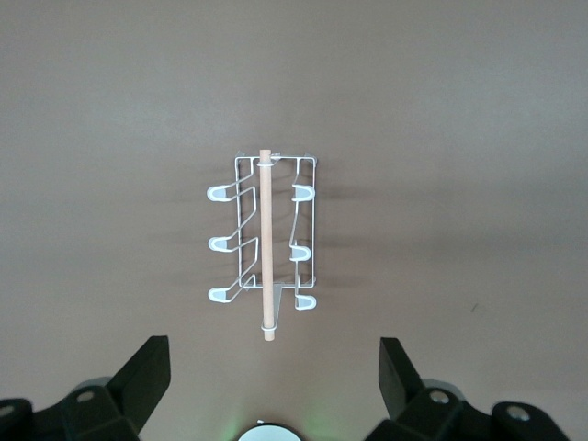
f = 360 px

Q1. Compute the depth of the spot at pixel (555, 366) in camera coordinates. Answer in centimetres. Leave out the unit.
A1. 66.3

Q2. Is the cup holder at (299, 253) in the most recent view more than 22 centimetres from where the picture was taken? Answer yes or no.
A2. yes

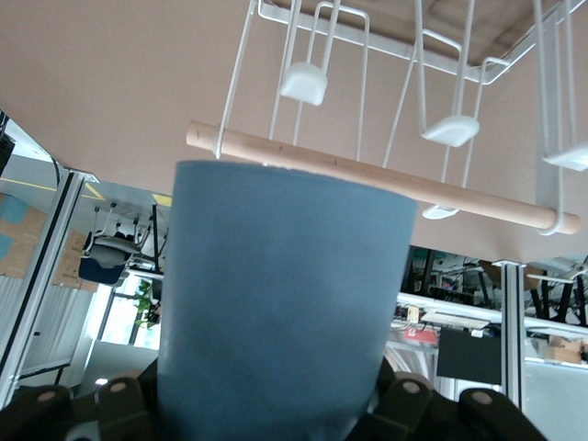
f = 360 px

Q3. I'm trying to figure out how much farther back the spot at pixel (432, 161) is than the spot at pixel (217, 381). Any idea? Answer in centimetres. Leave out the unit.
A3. 43.3

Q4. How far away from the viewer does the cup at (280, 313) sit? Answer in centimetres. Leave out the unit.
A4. 8.6

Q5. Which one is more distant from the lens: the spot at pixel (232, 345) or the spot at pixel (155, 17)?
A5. spot at pixel (155, 17)

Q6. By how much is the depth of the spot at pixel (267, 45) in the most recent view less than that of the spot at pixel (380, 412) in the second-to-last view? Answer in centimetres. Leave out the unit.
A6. 33.9

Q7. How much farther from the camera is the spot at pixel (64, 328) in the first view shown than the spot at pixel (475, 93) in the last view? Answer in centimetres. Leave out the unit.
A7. 30.2

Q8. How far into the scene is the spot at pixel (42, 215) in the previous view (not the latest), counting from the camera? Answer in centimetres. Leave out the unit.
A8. 62.6

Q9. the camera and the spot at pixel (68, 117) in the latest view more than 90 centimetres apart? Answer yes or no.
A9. no

